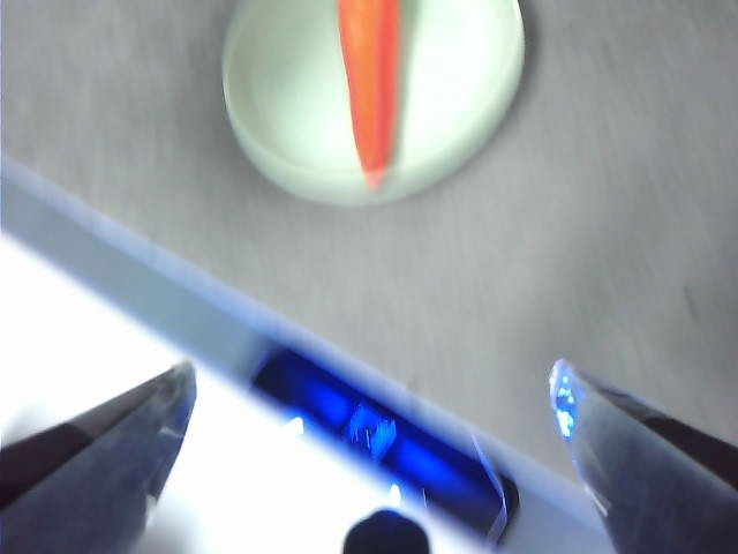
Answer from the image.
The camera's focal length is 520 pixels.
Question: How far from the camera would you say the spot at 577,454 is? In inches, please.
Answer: 4.7

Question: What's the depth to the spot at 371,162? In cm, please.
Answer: 33.3

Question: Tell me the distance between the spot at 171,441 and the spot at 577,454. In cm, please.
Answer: 9.1

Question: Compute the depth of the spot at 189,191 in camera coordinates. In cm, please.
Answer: 38.3

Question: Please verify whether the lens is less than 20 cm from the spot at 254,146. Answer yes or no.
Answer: No.

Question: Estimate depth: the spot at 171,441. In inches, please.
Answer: 4.5

